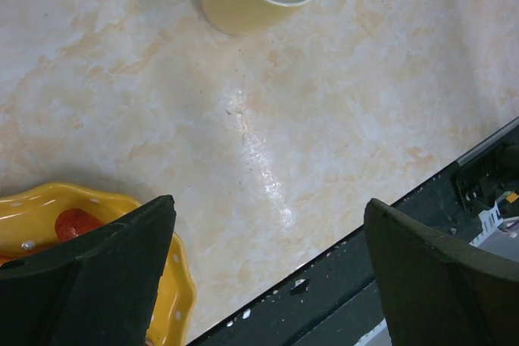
Input: Give the straight-line distance between the yellow mug and the tool tip. (in meters) A rough figure will do. Digits only.
Output: 0.15
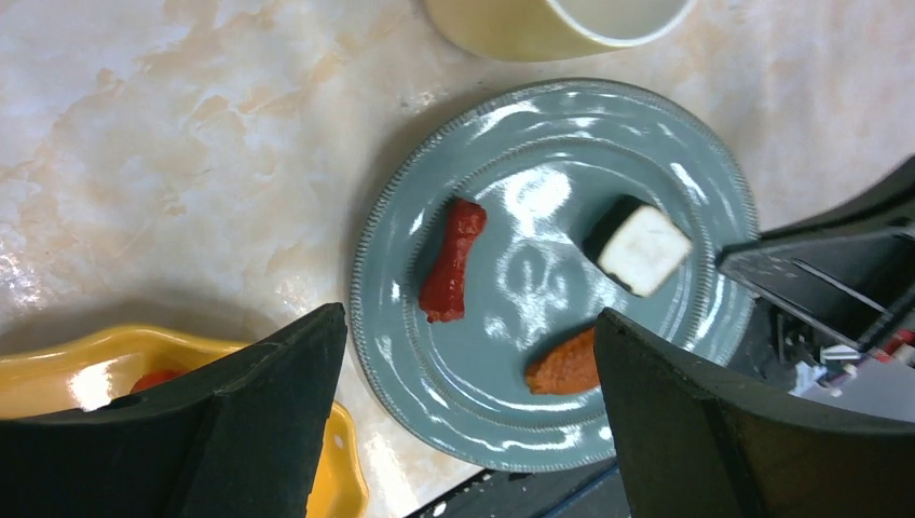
Input: Give the straight-line distance between the yellow plate at 74,375 and the tool tip. (in meters) A rough figure will do. Digits only.
Output: 0.16
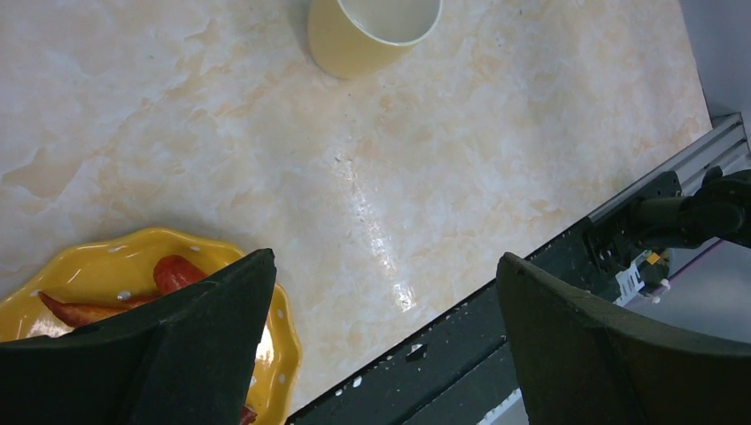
Input: Give the straight-line distance between the yellow mug and the tool tip. (in meters) A rough figure will do. Digits only.
Output: 0.16
